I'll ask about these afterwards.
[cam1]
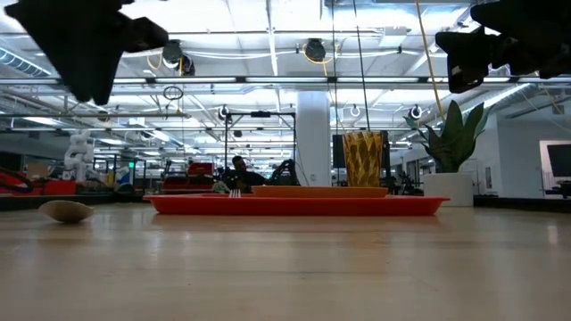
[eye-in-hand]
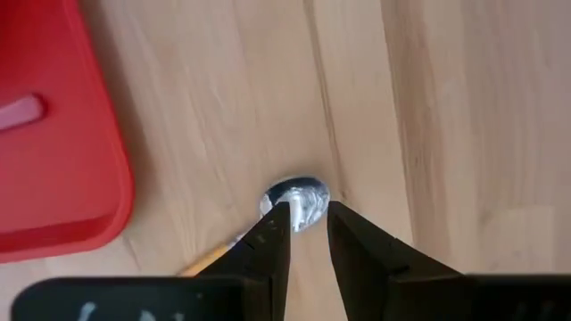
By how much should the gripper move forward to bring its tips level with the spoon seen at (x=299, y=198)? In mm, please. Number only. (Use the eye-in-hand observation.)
100
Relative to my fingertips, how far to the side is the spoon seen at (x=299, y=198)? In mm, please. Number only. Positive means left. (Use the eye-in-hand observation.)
+2
